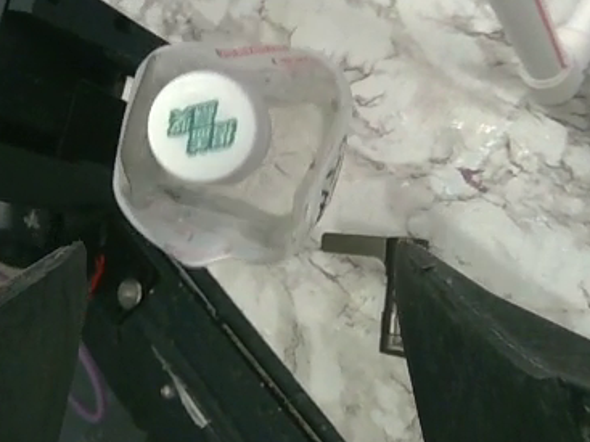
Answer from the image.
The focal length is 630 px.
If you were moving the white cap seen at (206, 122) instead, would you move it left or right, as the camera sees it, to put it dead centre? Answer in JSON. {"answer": "right"}
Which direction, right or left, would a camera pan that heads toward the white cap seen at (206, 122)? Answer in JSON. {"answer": "left"}
